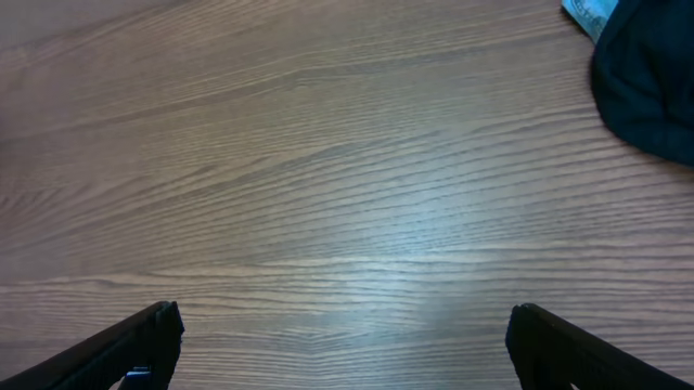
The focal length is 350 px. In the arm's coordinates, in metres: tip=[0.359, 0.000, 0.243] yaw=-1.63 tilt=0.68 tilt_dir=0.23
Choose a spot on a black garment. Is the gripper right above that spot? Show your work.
Black garment: at (642, 77)
Going straight down, the gripper lands at: (405, 286)
Offset right in the image: about 0.204 m
Offset up in the image: about 0.172 m
Image right, in the arm's axes = (cos(yaw), sin(yaw)) = (cos(-1.63), sin(-1.63)) = (-0.059, -0.998)
Image up, in the arm's axes = (-sin(yaw), cos(yaw)) = (0.998, -0.059)
Move = offset right * image right + offset up * image up = 0.204 * (-0.059, -0.998) + 0.172 * (0.998, -0.059) = (0.160, -0.214) m
New position = tip + move = (0.359, 0.000) + (0.160, -0.214) = (0.519, -0.214) m
Distance to move = sqrt(0.160^2 + (-0.214)^2) = 0.267 m
Lined up (within 0.02 m)? 0.267 >= 0.02, so no
